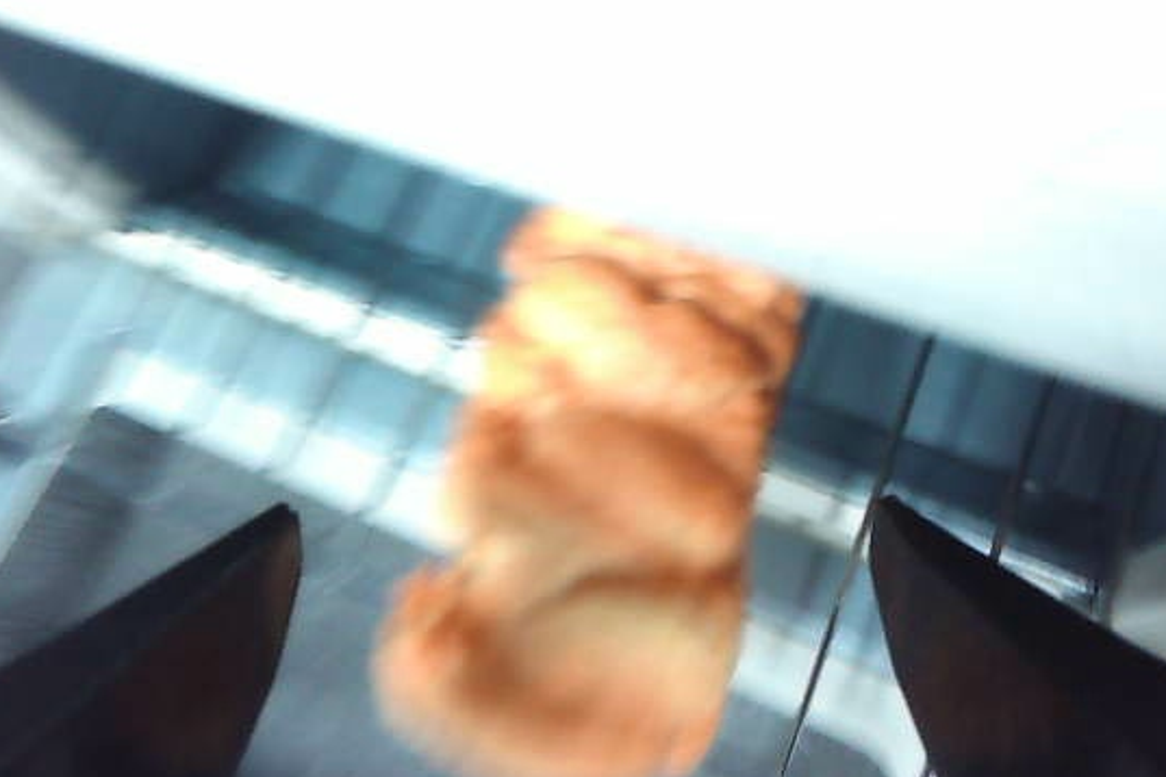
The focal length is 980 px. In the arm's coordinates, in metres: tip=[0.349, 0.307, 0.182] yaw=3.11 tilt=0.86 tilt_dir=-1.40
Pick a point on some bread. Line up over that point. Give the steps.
Bread: pixel (611, 500)
Where the gripper would land: (625, 572)
Error right in the picture: about -0.001 m
Error up in the picture: about 0.010 m
Picture right, in the arm's axes = (cos(yaw), sin(yaw)) = (cos(3.11), sin(3.11)) = (-1.000, 0.032)
Picture up, in the arm's axes = (-sin(yaw), cos(yaw)) = (-0.032, -1.000)
Move = error right * picture right + error up * picture up = -0.001 * (-1.000, 0.032) + 0.010 * (-0.032, -1.000) = (0.001, -0.010) m
New position = tip + move = (0.349, 0.307) + (0.001, -0.010) = (0.350, 0.297) m
Length of the move = sqrt(0.001^2 + (-0.010)^2) = 0.010 m
Lined up to begin with (within 0.02 m)? 0.010 < 0.02, so yes
